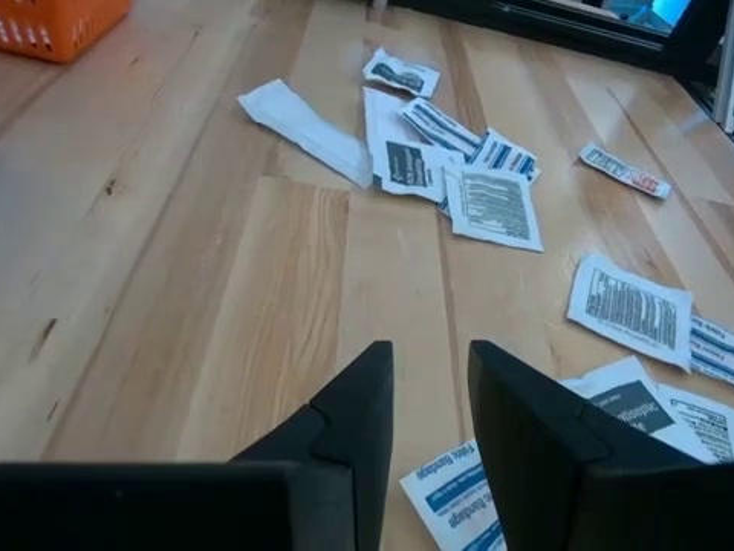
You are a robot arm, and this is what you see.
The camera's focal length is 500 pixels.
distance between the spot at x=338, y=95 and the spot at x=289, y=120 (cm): 5.0
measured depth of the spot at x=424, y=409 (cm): 16.8
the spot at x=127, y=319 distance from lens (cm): 17.1
